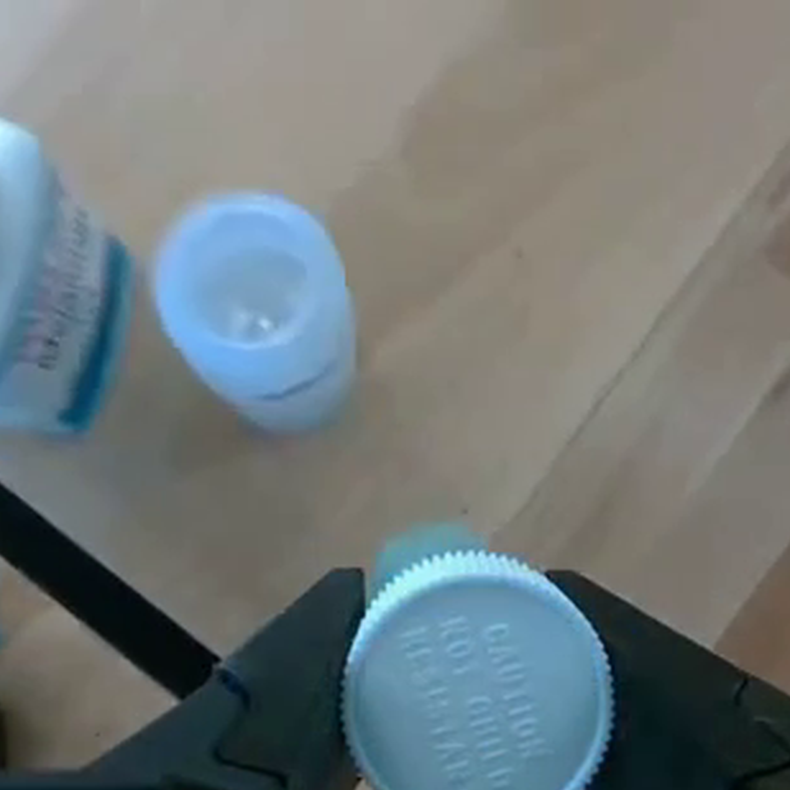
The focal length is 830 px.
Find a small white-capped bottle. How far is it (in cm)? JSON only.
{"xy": [474, 696], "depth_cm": 8.1}
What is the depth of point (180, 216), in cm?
20.0
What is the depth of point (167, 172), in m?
0.20
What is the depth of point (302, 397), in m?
0.16
